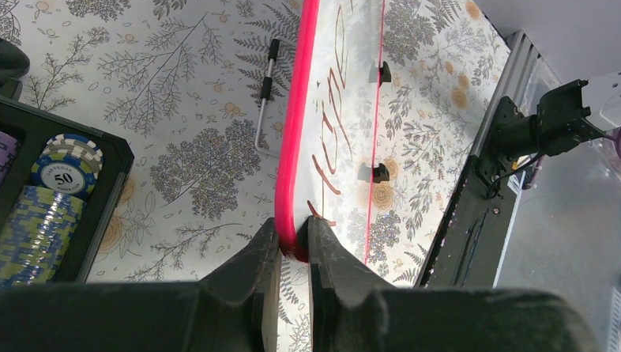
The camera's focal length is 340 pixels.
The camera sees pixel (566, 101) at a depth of 49.3 cm.
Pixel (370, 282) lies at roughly 7.6 cm from the camera.
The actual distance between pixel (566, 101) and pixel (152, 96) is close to 55.0 cm.
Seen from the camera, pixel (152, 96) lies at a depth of 33.5 cm.
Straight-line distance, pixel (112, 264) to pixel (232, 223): 11.3 cm.
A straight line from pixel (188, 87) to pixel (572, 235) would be 75.3 cm long.
